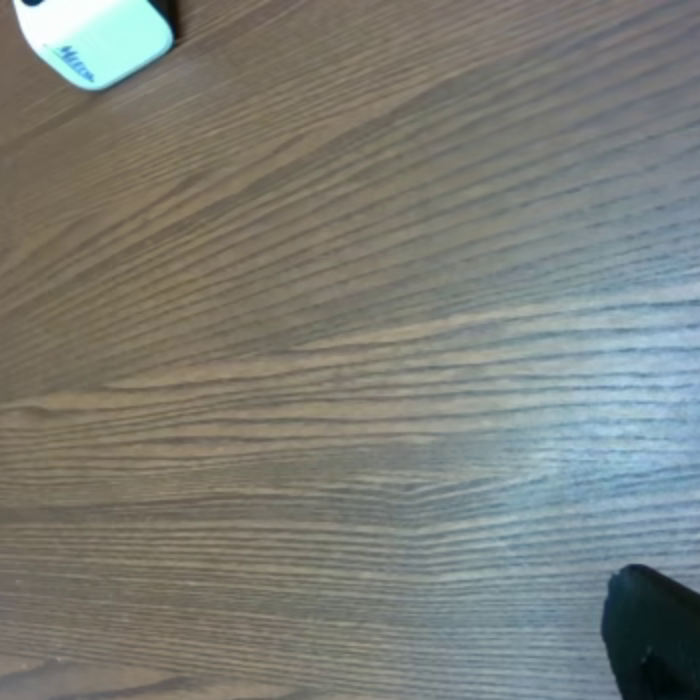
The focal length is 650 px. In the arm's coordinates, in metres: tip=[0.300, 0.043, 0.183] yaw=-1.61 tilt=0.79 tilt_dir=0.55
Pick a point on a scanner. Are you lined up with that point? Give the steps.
Scanner: pixel (97, 33)
Where the gripper would land, going straight down: (538, 529)
Gap right in the image ≈ -0.240 m
Gap up in the image ≈ 0.297 m
Image right, in the arm's axes = (cos(yaw), sin(yaw)) = (cos(-1.61), sin(-1.61)) = (-0.039, -0.999)
Image up, in the arm's axes = (-sin(yaw), cos(yaw)) = (0.999, -0.039)
Move = gap right × image right + gap up × image up = -0.240 × (-0.039, -0.999) + 0.297 × (0.999, -0.039) = (0.306, 0.228) m
New position = tip + move = (0.300, 0.043) + (0.306, 0.228) = (0.606, 0.271) m
Distance to move = √(0.306² + 0.228²) = 0.382 m
Lined up (within 0.02 m)? 0.382 ≥ 0.02, so no
